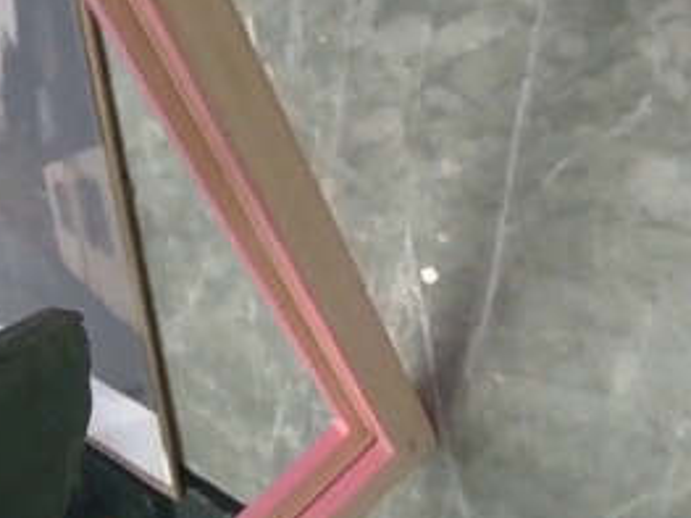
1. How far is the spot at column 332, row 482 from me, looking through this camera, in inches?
14.1 in
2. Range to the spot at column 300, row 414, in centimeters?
44.3 cm
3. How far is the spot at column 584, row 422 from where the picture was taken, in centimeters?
30.8 cm
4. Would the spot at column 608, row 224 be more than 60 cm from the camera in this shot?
no
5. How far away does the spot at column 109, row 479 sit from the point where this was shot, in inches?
24.3 in
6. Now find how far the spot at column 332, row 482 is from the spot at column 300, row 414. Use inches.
3.4 in
